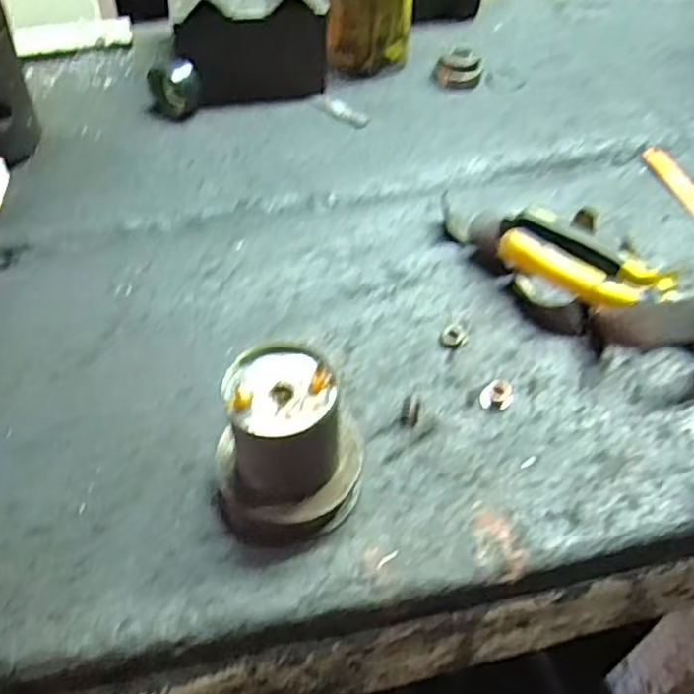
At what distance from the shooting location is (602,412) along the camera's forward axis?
0.391m

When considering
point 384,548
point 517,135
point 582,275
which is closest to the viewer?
point 384,548

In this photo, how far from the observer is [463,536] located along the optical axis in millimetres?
337

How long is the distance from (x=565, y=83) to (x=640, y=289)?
0.291m

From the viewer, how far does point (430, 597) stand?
0.323 metres

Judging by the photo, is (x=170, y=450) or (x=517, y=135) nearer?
(x=170, y=450)

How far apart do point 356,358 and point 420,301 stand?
2.48 inches

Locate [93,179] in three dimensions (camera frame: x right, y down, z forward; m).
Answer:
(-0.190, -0.125, 0.505)

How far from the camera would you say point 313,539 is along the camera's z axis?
336 mm

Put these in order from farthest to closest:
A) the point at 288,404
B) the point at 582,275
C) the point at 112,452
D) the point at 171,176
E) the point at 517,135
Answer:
the point at 517,135
the point at 171,176
the point at 582,275
the point at 112,452
the point at 288,404

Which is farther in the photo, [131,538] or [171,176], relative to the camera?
[171,176]

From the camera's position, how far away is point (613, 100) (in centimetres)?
60.0

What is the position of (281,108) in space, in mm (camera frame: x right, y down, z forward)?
(-55, -197, 568)

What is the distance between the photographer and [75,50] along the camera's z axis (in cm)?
60.7

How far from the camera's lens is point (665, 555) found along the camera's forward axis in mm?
356

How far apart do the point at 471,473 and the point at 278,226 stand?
21.9cm

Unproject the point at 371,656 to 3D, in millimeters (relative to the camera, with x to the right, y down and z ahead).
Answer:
(12, 151, 338)

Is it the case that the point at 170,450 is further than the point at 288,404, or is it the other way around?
the point at 170,450

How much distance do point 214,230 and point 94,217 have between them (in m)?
0.087

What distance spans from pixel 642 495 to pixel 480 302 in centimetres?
15.0

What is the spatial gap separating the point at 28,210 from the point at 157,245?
105 mm

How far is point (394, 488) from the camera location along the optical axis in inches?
14.02

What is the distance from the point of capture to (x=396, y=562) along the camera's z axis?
32.7 centimetres
